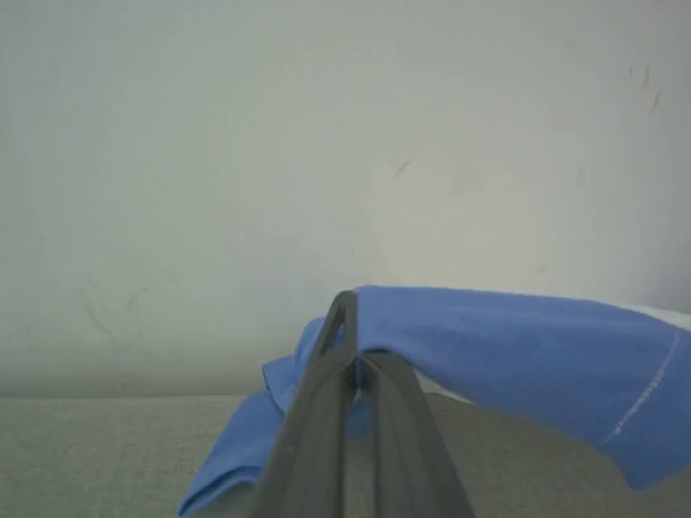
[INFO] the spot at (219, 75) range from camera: 212 millimeters
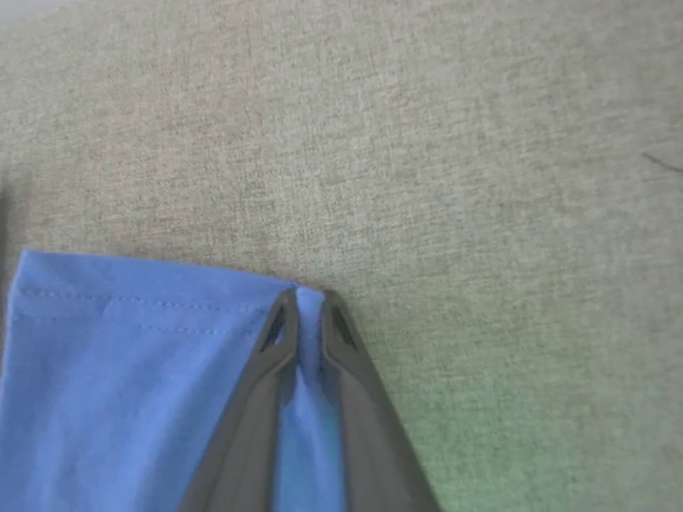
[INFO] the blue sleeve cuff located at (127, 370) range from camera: 103 millimeters
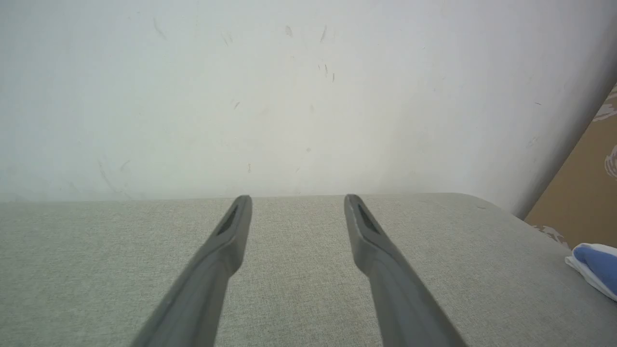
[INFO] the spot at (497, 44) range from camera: 517 millimeters
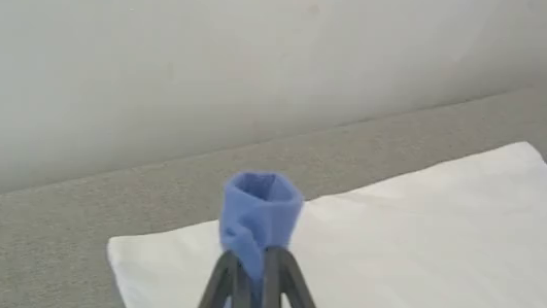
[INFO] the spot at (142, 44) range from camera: 422 millimeters
